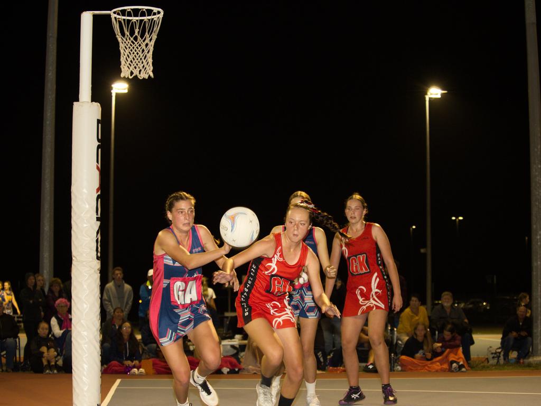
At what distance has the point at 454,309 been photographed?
14.0 meters

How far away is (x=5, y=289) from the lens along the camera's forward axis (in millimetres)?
17297

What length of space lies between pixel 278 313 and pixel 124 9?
3140 mm

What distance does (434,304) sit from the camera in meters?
36.1

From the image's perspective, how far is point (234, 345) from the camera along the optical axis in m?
13.5

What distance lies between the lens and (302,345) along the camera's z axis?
24.2ft

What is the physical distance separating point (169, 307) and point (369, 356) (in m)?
6.72

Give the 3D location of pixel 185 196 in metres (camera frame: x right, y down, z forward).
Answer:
(-0.79, -0.06, 6.73)

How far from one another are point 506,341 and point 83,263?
10.2m

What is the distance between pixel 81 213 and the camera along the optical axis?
6156 millimetres

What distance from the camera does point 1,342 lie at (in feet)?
41.3

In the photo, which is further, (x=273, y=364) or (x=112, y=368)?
(x=112, y=368)

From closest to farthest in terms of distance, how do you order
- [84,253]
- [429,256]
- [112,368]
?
[84,253] < [112,368] < [429,256]

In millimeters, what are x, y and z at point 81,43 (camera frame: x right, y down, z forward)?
(-1610, -1358, 6164)

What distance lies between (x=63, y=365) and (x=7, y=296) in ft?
19.0

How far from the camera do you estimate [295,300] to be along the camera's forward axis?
7.54 metres

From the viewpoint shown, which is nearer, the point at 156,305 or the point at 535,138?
the point at 156,305

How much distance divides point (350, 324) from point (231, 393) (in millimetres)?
2086

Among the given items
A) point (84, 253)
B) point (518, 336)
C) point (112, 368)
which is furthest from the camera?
point (518, 336)

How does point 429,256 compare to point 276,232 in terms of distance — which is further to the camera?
point 429,256

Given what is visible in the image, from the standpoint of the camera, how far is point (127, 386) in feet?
32.2

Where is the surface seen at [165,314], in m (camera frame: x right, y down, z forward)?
(-0.94, 1.00, 6.48)

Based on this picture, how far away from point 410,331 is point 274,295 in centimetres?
773
